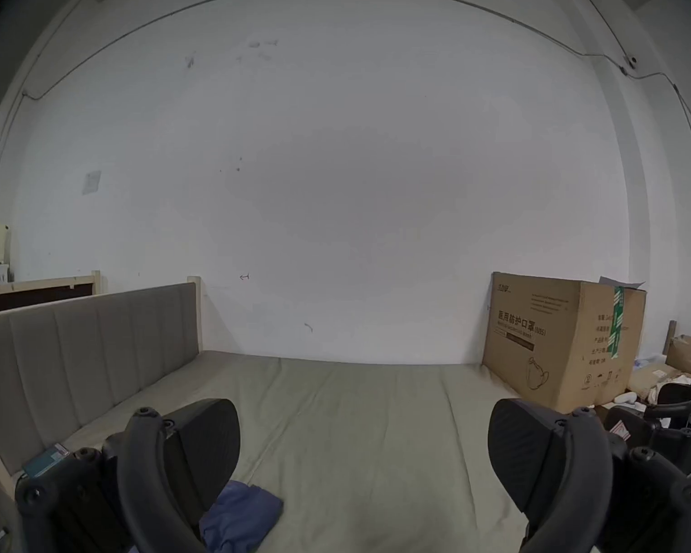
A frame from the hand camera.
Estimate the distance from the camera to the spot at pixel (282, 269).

3.9 feet

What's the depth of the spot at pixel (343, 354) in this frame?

4.0 feet

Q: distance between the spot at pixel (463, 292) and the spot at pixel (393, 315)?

1.2 feet

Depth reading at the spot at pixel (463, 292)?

3.9 feet

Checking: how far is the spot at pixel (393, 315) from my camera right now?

4.0 feet

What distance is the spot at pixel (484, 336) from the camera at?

4.0 feet

